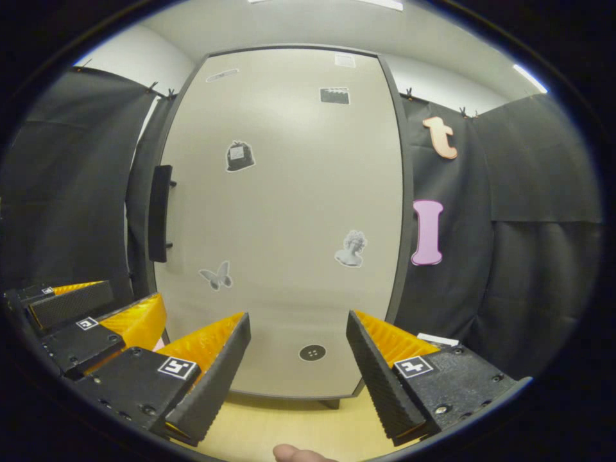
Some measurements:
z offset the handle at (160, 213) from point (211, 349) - 12.9 cm
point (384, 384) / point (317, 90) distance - 37.8 cm
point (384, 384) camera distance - 6.4 cm
